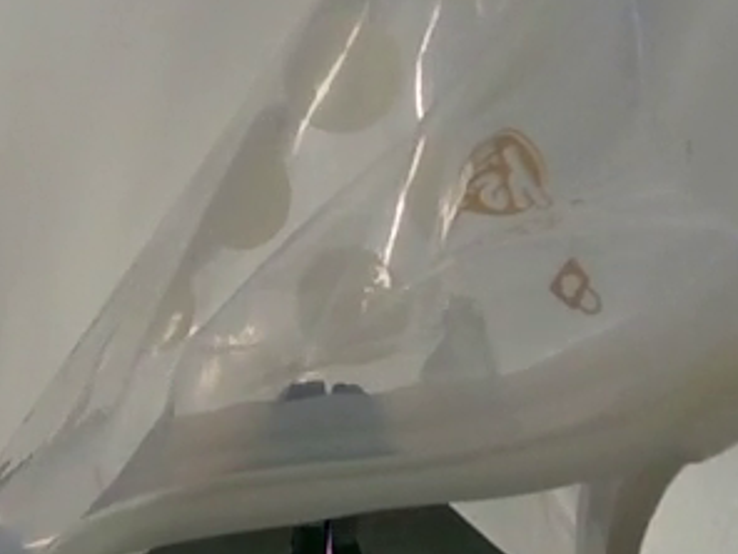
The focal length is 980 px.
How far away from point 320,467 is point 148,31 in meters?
0.333

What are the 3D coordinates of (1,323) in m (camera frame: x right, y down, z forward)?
(-0.178, 0.022, 0.467)

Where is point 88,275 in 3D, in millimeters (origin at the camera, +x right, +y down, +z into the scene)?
(-124, -1, 426)

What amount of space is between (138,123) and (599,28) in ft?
0.650

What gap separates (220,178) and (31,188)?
0.125 meters

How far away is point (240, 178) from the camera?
37.5 cm

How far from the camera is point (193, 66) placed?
0.388 meters

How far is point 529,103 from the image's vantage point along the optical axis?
32.6 centimetres

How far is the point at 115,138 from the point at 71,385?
0.361ft

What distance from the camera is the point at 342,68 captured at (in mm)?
352

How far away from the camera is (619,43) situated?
28.9cm

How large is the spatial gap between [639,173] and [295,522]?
22.9cm

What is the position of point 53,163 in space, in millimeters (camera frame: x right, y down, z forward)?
(-144, -52, 442)

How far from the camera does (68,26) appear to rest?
436 millimetres

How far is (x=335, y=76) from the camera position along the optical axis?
1.162 feet

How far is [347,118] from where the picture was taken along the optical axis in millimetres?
356

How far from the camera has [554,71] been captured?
320 millimetres
